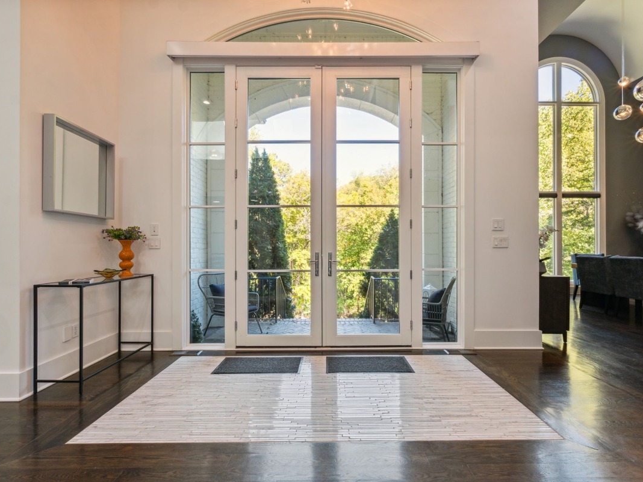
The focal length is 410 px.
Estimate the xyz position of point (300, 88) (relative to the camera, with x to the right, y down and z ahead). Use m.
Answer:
(-0.21, -1.48, 3.99)

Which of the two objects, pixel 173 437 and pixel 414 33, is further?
pixel 414 33

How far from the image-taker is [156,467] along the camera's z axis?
1855mm

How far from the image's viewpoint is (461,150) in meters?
3.98

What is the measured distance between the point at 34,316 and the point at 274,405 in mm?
1686

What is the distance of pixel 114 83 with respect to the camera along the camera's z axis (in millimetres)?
3837

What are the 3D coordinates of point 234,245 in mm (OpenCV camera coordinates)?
(-834, 40, 3932)

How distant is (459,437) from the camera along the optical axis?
2.13m

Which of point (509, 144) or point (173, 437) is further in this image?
point (509, 144)

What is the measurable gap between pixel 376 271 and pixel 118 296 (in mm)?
2392

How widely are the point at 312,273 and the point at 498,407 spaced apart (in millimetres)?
2000

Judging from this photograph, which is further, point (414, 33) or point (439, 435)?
point (414, 33)

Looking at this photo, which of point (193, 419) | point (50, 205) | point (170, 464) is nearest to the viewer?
point (170, 464)

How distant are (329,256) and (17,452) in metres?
2.65

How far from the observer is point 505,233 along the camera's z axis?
3.92m

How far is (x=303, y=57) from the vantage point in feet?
12.8

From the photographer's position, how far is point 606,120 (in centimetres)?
906

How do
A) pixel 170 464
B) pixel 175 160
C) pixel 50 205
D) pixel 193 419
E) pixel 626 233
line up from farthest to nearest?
1. pixel 626 233
2. pixel 175 160
3. pixel 50 205
4. pixel 193 419
5. pixel 170 464

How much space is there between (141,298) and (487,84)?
3.89 m

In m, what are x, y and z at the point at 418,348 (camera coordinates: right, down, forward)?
(0.93, 1.03, 3.92)

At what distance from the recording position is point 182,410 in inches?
98.7

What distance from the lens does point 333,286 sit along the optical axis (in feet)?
12.9

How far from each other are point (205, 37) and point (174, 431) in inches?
136
